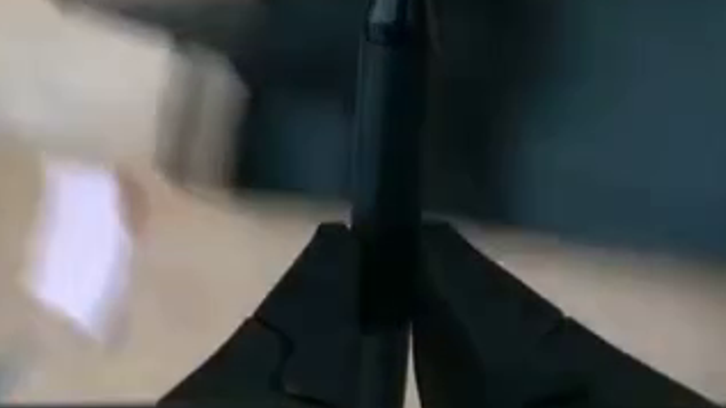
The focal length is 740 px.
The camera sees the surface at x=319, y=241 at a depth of 99 millimeters.
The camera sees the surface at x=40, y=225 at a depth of 406 millimeters.
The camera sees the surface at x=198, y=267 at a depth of 322 millimeters.
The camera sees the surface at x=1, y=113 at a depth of 455 millimeters.
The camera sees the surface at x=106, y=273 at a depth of 361 millimeters.
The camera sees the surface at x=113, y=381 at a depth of 347 millimeters.
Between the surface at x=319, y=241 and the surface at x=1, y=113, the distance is 427 millimeters.
